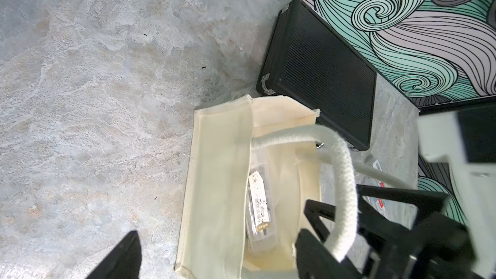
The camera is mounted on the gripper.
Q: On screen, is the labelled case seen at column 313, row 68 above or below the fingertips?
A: Above.
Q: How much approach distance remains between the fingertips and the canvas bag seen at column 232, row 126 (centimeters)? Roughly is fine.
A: 17 cm.
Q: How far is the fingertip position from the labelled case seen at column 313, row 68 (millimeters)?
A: 436 mm.
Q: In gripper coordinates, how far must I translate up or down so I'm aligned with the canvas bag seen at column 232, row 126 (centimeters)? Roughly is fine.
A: Down 5 cm.
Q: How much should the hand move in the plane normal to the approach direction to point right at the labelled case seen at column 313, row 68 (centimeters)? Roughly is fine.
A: Right 20 cm; down 4 cm.
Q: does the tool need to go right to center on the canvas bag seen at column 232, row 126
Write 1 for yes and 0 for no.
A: 1
